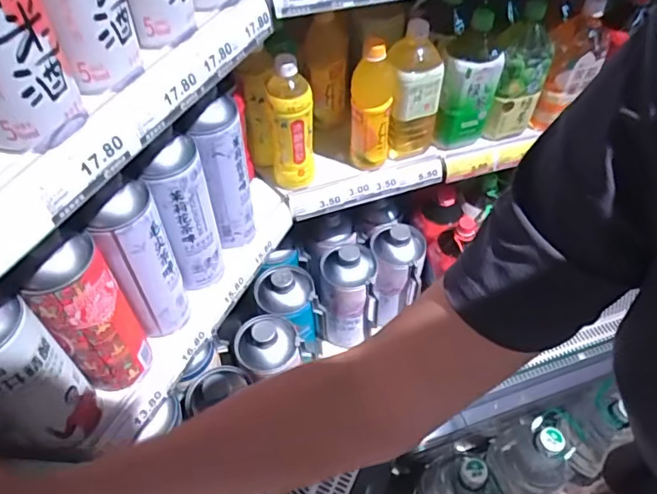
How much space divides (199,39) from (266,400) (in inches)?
13.74

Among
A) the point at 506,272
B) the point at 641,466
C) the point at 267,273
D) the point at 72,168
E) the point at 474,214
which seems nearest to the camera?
the point at 506,272

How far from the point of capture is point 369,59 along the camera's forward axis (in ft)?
2.318

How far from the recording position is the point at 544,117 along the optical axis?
35.53 inches

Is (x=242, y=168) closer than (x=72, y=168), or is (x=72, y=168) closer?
(x=72, y=168)

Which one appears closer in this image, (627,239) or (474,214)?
(627,239)

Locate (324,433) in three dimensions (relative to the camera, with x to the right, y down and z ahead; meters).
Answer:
(-0.002, 0.123, 0.340)

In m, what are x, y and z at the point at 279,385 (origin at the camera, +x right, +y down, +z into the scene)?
(-0.033, 0.095, 0.353)

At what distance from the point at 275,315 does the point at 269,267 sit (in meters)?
0.106

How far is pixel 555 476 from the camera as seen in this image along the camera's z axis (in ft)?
3.594

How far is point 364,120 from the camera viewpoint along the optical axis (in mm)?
779

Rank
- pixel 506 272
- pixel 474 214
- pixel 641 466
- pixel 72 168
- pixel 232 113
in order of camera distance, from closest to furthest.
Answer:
pixel 506 272 → pixel 72 168 → pixel 641 466 → pixel 232 113 → pixel 474 214

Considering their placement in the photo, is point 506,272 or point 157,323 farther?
point 157,323

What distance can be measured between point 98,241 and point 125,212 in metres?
0.038

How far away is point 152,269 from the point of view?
0.576 m

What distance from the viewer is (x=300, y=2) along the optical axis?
0.580 metres

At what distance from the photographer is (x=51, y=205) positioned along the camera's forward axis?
39.6 centimetres

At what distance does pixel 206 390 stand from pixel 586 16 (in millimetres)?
813

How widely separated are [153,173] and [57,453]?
1.080 ft

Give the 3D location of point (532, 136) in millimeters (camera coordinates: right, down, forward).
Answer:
(366, -198, 930)

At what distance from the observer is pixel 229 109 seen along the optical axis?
60.9 centimetres

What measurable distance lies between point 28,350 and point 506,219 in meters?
0.417

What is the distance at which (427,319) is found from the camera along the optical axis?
0.981 feet
